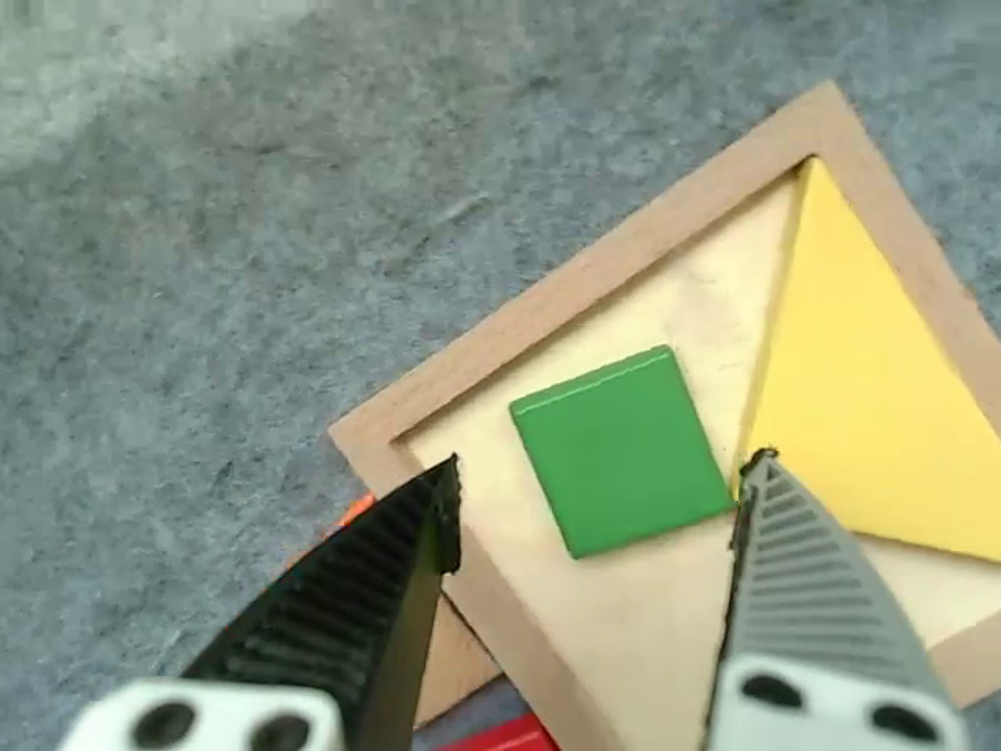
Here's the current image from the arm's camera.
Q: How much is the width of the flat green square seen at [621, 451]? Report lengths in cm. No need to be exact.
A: Approx. 3 centimeters
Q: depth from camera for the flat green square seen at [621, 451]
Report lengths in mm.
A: Approx. 142 millimeters
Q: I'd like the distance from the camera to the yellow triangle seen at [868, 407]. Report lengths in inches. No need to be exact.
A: Approx. 5 inches
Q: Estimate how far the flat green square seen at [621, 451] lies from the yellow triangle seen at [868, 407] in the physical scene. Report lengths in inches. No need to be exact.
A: Approx. 2 inches
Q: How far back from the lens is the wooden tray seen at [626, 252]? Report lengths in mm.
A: Approx. 135 millimeters
